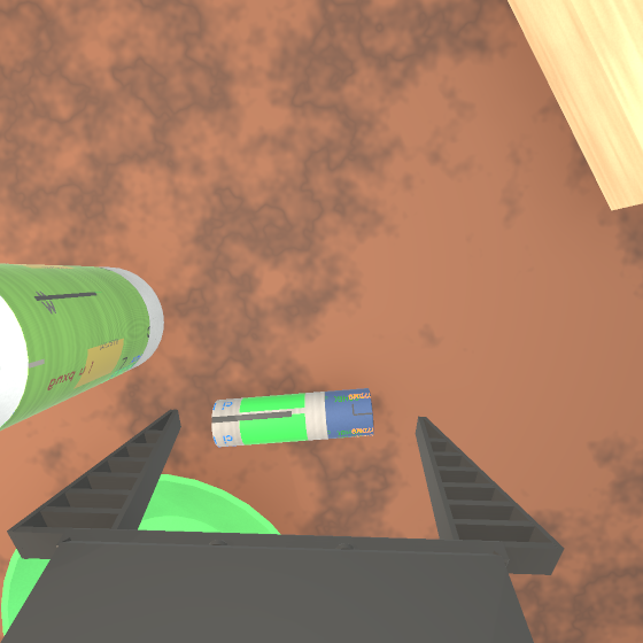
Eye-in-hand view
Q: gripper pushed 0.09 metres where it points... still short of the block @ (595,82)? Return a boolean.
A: false
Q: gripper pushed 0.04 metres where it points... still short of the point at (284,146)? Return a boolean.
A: true
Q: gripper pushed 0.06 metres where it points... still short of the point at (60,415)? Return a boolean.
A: false
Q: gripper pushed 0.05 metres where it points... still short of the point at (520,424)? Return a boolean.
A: false
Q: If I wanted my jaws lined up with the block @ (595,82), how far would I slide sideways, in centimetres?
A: 11.1 centimetres right
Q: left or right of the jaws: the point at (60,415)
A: left
